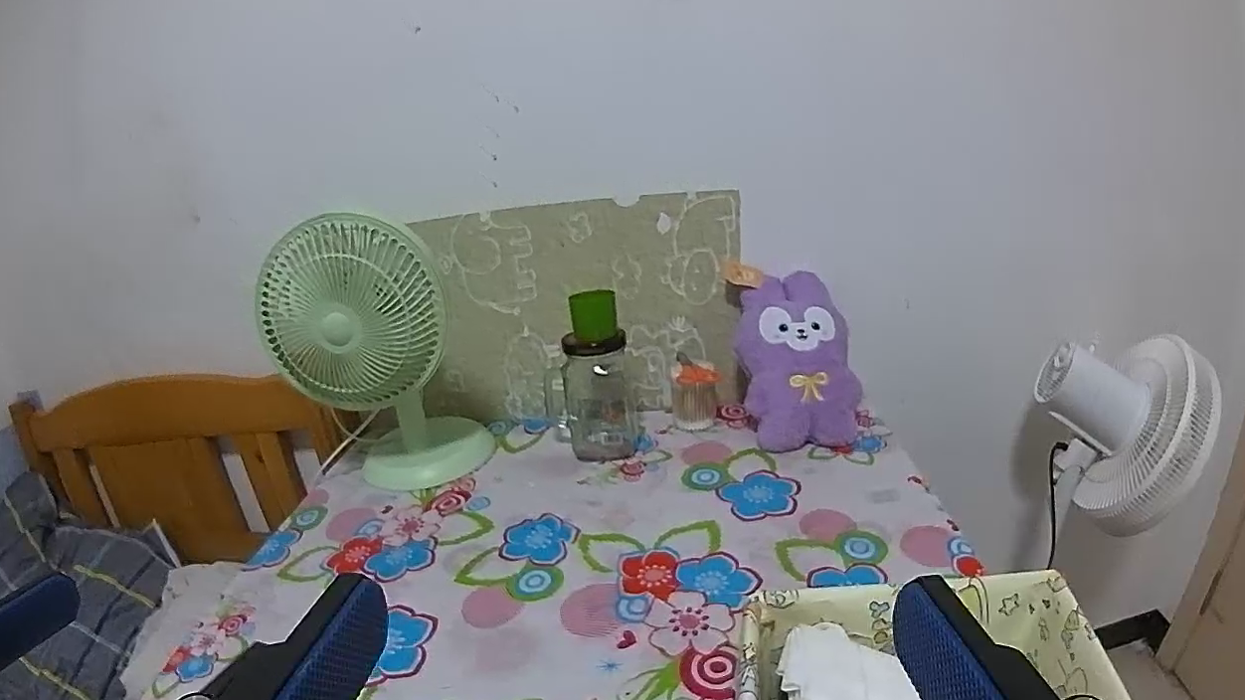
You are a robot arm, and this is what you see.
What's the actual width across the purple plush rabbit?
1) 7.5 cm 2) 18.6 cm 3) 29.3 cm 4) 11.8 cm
4
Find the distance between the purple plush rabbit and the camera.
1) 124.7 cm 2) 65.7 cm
2
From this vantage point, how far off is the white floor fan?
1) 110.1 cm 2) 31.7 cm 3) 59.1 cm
3
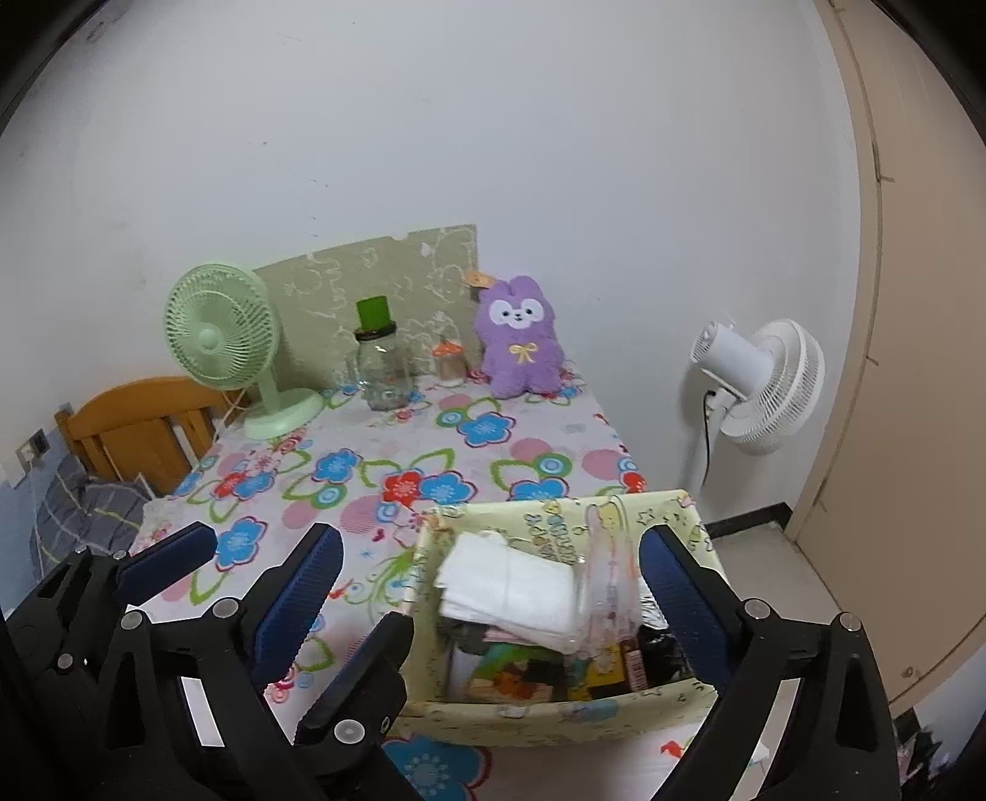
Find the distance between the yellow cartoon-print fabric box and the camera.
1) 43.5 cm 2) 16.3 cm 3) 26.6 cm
3
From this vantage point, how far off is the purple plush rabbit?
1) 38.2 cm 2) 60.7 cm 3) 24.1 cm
2
